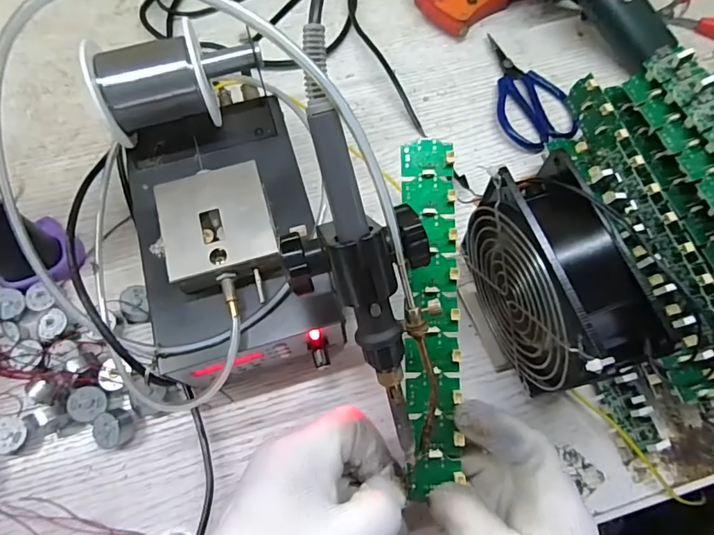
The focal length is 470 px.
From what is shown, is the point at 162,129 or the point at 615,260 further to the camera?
the point at 162,129

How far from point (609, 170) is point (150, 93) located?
306mm

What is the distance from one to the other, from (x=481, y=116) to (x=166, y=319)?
30.9cm

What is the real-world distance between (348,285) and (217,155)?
0.580 ft

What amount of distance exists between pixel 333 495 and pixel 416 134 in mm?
297

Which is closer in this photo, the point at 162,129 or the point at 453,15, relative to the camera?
the point at 162,129

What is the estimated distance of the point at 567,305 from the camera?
22.9 cm

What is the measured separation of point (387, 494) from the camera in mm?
233

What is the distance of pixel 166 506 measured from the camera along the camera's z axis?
1.025ft

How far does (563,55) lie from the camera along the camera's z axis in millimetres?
441

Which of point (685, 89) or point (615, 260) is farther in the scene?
point (685, 89)

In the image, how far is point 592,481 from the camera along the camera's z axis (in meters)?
0.313

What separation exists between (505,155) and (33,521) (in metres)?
0.432

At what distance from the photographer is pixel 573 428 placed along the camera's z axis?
325 millimetres

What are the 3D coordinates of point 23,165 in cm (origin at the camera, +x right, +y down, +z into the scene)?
(-28.7, -8.8, 40.7)

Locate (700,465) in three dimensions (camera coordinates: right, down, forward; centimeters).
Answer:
(23.1, 13.3, 31.7)

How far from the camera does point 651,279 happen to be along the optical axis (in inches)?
12.75

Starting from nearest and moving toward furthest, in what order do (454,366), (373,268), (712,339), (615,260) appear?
(373,268) < (615,260) < (454,366) < (712,339)

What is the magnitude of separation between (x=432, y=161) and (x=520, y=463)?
170 mm

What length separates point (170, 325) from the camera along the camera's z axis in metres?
0.284

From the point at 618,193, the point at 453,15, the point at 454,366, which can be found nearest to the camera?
the point at 454,366

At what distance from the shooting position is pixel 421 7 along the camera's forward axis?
0.452 metres

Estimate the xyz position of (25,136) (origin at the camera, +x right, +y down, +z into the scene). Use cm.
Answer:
(-29.2, -11.6, 41.6)
